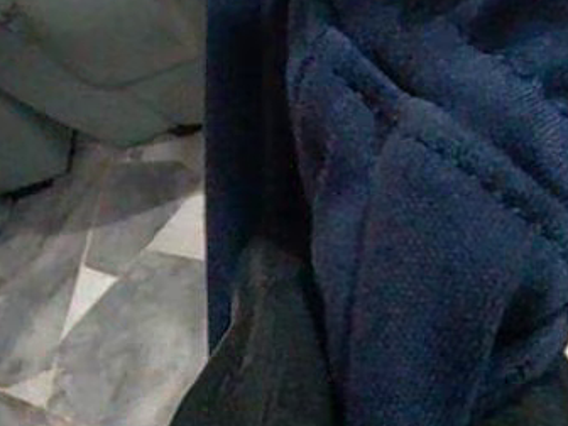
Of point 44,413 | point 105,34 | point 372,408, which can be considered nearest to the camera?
point 372,408

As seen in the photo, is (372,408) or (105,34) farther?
(105,34)

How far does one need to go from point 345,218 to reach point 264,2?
0.217 ft

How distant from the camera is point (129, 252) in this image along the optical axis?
118.4 centimetres

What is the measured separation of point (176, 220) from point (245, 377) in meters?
1.11

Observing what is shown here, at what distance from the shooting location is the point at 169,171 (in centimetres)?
121.8

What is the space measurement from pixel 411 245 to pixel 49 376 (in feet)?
3.94

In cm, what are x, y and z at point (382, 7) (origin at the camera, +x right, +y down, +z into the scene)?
(1.1, -2.3, 7.8)

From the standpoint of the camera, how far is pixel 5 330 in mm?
1259

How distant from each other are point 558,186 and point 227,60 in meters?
0.08

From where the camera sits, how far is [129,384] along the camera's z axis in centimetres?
107.1

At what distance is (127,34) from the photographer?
0.92 m

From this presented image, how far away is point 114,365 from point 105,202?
0.32m

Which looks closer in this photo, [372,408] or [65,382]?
[372,408]

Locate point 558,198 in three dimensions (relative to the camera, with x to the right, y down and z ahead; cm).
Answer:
(2.4, -0.1, 5.9)

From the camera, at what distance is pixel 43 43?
954 mm

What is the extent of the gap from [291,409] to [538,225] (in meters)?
0.03

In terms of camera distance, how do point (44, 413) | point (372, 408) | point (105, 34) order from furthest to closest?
point (44, 413), point (105, 34), point (372, 408)

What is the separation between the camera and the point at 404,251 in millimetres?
60

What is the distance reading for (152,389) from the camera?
104.3 centimetres

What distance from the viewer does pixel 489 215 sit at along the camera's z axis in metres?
0.06

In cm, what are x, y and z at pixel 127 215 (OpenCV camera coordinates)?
(-27.3, 0.5, 122.2)
